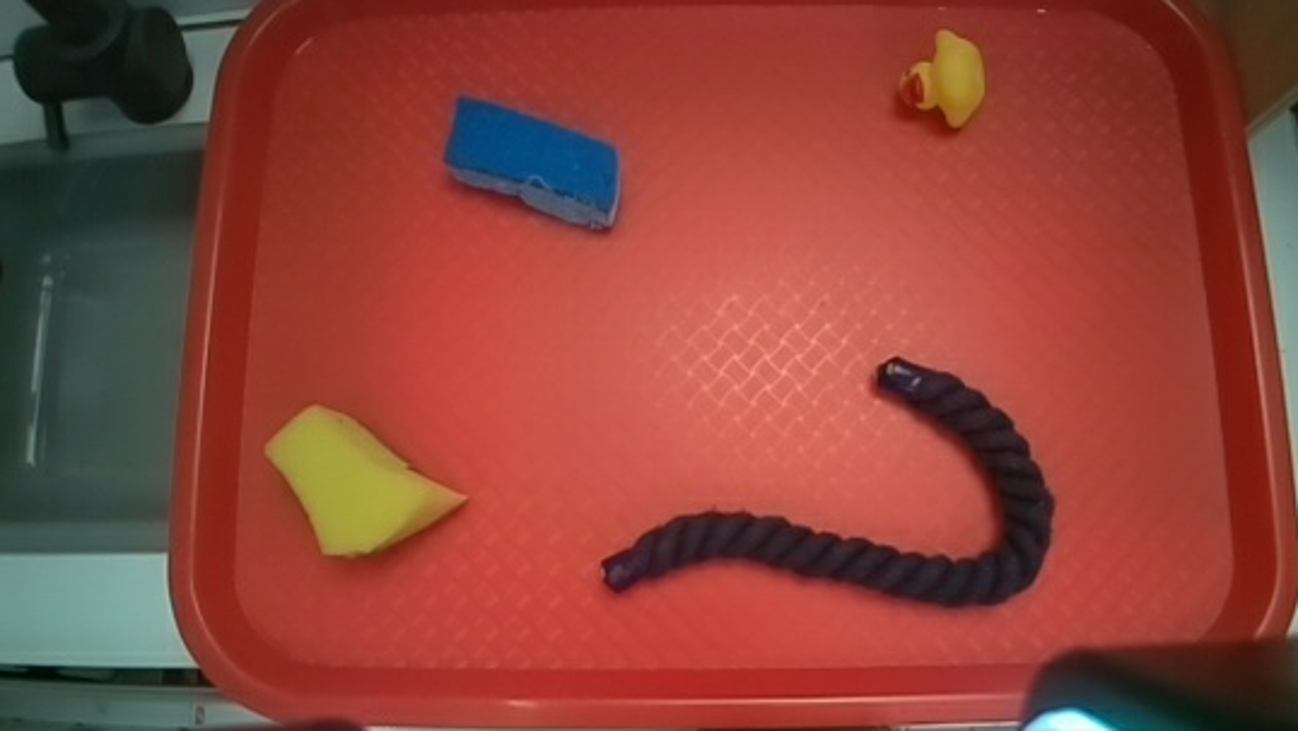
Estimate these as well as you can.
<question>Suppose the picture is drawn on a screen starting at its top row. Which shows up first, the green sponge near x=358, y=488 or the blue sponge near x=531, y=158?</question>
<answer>the blue sponge</answer>
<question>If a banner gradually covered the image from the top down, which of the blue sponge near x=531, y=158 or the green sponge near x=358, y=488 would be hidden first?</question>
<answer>the blue sponge</answer>
